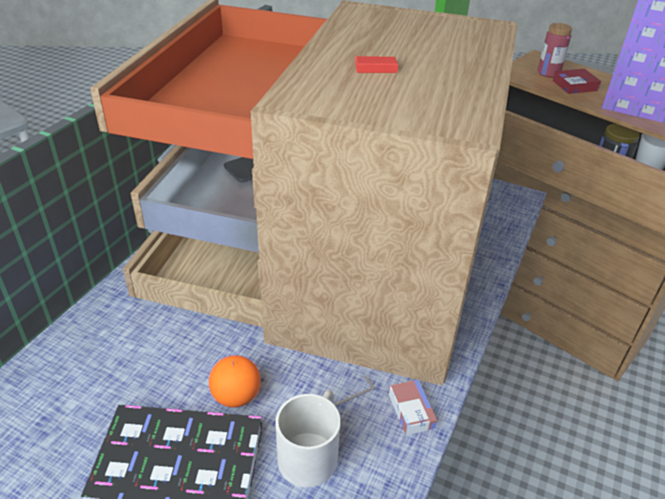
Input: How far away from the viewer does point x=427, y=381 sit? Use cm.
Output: about 102 centimetres
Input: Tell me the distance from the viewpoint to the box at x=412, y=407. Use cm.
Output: about 96 centimetres
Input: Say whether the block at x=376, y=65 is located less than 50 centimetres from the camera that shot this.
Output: no
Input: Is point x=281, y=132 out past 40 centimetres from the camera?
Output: yes
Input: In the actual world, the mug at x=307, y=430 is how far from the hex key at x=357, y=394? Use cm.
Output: about 11 centimetres
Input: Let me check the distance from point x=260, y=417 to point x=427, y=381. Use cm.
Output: about 28 centimetres
